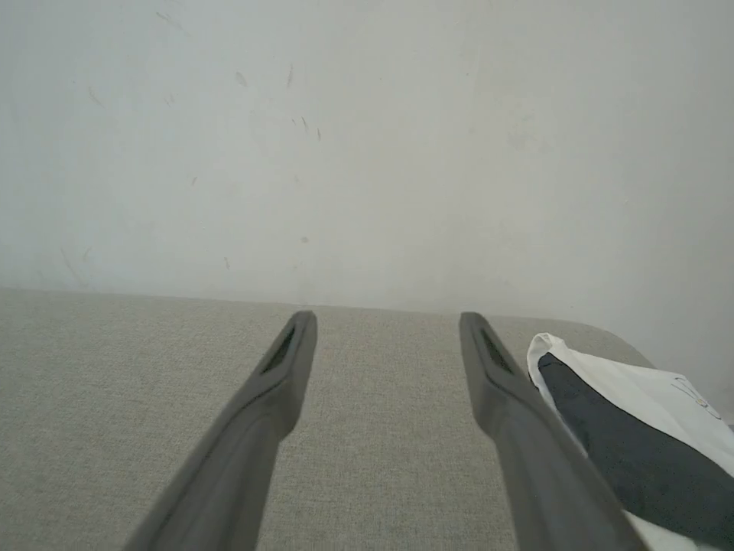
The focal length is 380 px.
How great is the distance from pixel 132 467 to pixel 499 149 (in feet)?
1.639

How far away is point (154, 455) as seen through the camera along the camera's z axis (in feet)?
0.842

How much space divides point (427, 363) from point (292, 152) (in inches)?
13.04

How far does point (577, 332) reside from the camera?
0.459m

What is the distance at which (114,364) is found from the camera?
1.114ft

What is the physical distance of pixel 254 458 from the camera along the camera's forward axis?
71mm

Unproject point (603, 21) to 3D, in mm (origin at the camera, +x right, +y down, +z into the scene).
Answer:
(276, -298, 415)

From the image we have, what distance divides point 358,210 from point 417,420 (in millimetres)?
327

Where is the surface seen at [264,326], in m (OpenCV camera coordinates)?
(-0.111, 0.055, 0.412)

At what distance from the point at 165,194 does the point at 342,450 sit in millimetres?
460

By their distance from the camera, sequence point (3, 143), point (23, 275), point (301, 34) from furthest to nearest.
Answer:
point (23, 275) → point (3, 143) → point (301, 34)

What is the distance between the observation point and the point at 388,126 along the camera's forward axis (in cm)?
48.8

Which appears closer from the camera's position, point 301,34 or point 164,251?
point 301,34

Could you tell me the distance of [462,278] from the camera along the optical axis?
57.9cm

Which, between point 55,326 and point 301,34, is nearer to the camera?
point 55,326

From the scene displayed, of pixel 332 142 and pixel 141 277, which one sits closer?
pixel 332 142

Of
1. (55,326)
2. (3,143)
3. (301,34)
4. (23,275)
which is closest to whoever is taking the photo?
(55,326)

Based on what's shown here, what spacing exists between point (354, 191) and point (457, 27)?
235 mm

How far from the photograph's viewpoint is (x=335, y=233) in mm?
562

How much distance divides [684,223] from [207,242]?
0.705 m

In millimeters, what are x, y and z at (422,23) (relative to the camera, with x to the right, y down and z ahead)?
(64, -295, 433)

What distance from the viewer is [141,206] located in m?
0.564

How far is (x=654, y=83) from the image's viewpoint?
43.9cm
